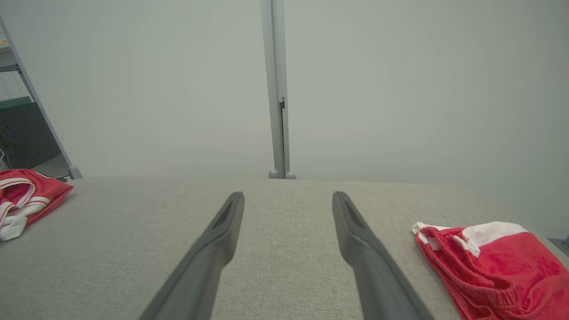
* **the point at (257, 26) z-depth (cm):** 62.0
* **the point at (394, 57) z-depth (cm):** 58.5
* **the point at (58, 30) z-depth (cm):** 71.4
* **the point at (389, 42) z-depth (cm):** 57.1
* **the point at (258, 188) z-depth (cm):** 46.0
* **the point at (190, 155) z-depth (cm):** 86.8
